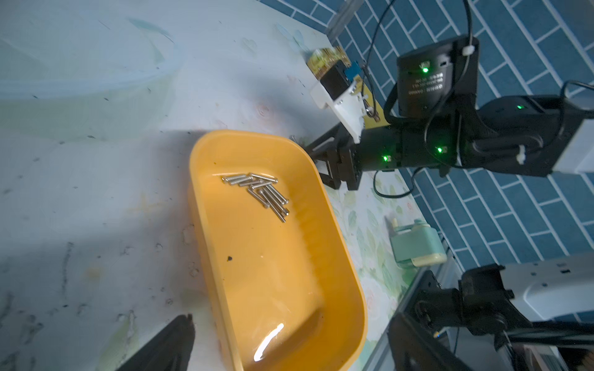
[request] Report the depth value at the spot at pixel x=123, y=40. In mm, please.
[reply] The depth is 252 millimetres.
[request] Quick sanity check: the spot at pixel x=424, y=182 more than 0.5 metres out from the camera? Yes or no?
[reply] yes
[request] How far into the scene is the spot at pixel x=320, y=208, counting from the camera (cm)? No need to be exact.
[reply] Estimated at 28 centimetres.
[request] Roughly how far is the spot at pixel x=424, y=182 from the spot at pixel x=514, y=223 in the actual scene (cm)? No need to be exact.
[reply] Straight line: 22 centimetres.
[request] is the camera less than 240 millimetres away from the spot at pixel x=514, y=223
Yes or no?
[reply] no
